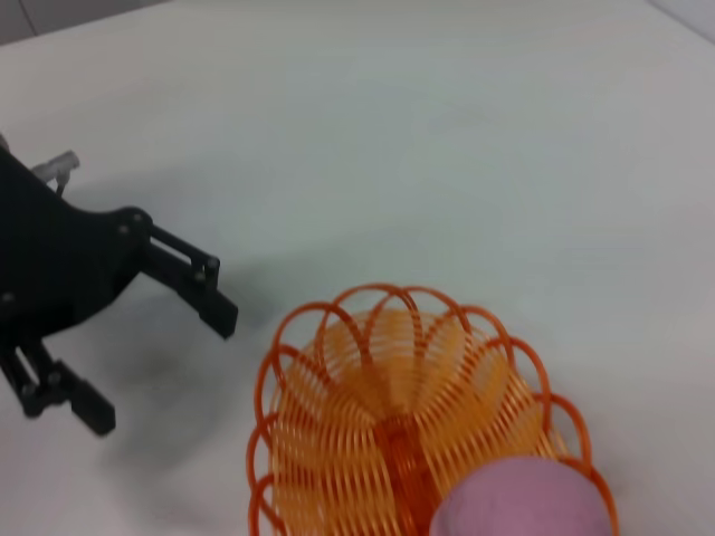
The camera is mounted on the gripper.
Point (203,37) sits 0.620 meters from the camera.
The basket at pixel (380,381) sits 0.316 meters from the camera.
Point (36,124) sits 0.545 meters from the camera.
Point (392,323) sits 0.321 meters from the camera.
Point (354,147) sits 0.471 meters from the camera.
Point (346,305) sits 0.362 meters from the camera.
